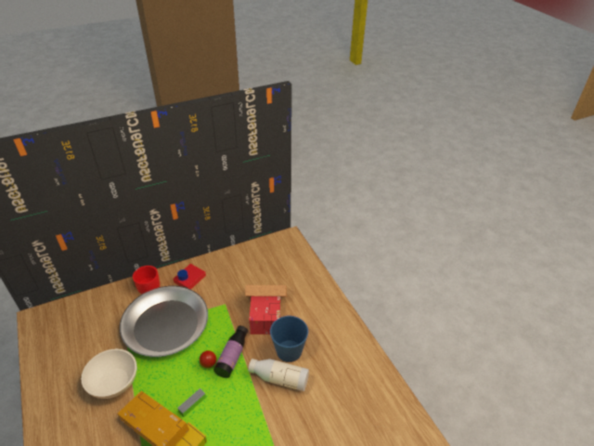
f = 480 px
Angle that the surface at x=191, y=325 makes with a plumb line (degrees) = 89
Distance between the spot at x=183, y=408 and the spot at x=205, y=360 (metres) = 0.114
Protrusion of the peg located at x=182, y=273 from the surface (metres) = 0.016
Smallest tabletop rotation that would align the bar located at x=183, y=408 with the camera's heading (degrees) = 42
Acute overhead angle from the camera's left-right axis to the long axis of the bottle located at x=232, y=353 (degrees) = 73
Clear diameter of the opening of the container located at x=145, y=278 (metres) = 0.059
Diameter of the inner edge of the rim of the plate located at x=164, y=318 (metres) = 0.213
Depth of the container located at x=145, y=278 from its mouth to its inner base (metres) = 0.043
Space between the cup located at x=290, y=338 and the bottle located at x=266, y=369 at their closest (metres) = 0.018
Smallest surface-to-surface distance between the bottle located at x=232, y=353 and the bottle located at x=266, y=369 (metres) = 0.036
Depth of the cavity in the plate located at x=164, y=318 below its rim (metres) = 0.026
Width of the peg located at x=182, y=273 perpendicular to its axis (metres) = 0.028
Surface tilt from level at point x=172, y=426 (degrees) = 12
